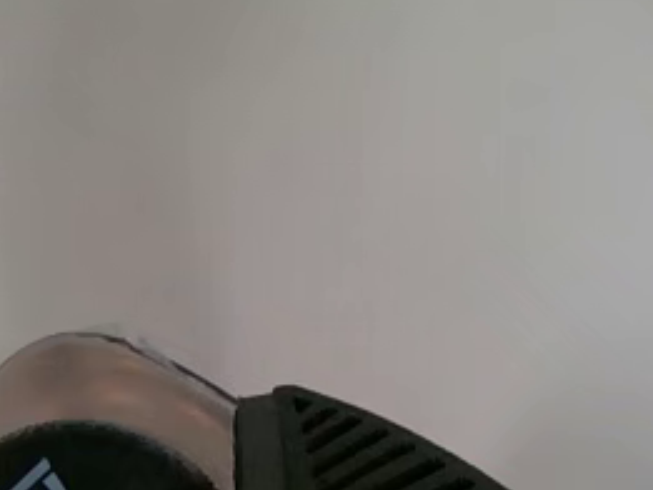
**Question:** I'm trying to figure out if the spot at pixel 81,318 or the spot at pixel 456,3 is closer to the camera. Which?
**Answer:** The spot at pixel 81,318.

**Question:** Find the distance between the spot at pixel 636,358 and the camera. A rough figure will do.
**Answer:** ~31 centimeters.

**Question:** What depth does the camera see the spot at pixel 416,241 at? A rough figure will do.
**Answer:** ~31 centimeters.

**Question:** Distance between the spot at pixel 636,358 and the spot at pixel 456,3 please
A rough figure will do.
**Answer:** ~13 centimeters.

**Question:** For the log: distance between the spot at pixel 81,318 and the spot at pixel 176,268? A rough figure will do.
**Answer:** ~3 centimeters.

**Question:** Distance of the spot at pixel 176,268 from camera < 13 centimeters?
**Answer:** No.

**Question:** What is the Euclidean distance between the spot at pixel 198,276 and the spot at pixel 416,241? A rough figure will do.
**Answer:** ~7 centimeters.

